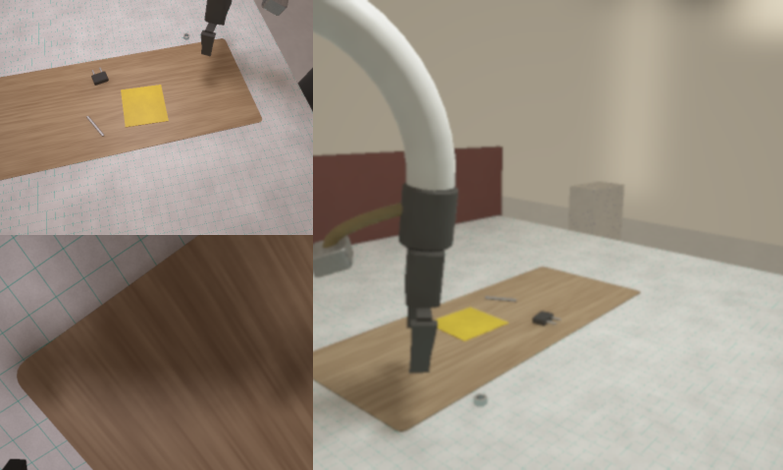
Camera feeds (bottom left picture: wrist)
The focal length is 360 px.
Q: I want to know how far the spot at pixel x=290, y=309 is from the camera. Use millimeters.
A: 181 mm
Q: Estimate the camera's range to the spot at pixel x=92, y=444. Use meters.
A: 0.196 m
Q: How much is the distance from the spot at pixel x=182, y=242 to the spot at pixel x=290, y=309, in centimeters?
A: 6.3 cm
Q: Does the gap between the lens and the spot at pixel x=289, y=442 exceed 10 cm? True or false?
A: True
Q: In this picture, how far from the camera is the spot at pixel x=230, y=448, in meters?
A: 0.201 m
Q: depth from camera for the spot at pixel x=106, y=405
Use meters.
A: 0.190 m
